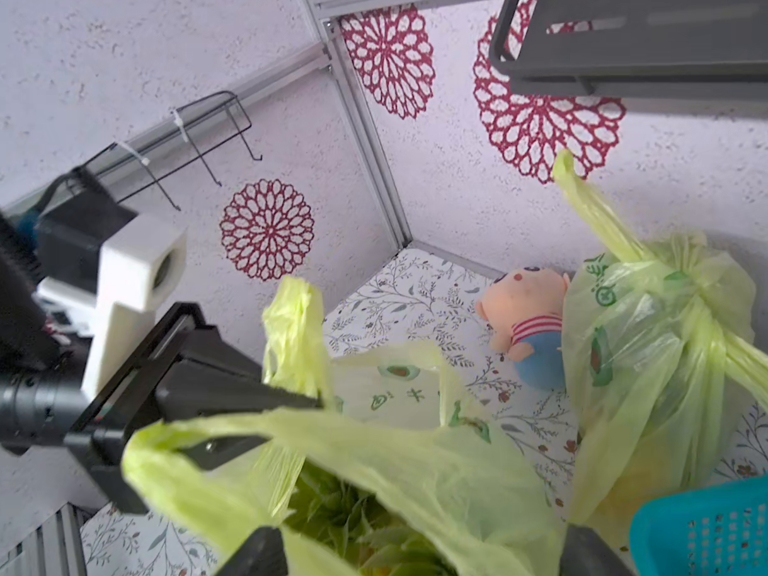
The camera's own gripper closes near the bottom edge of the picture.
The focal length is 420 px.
[INFO] the plastic bag @ <658, 303> horizontal side vs hand: Right
